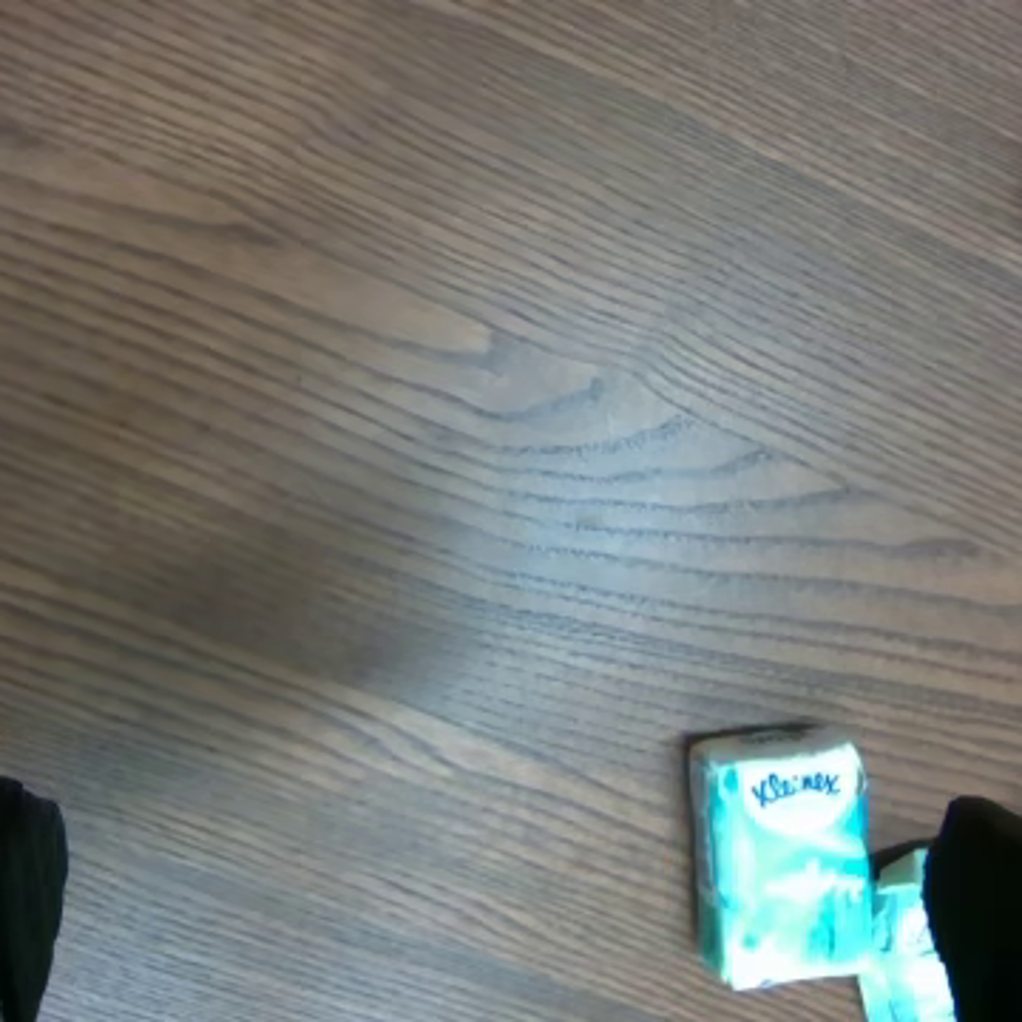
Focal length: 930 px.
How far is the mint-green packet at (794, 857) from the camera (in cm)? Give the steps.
Real size ≈ 5.2 cm
Edges: (698, 863), (868, 854)
Size in pixels = √((868 − 698)² + (863 − 854)²) = 170 px
Depth = focal length × real size ÷ size in pixels = 930 × 5.2 ÷ 170 = 28.4 cm
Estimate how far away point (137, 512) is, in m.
0.28
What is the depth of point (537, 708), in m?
0.30
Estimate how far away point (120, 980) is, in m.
0.29
